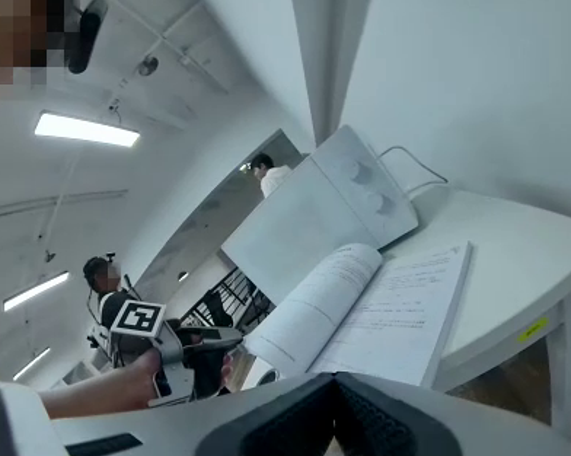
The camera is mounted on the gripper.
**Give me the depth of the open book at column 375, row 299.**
298 mm.

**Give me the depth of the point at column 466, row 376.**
149 mm.

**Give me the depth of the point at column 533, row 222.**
169 mm.

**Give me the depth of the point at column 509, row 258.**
167 mm.

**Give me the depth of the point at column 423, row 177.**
1006 mm.

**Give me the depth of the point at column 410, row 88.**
645 mm.

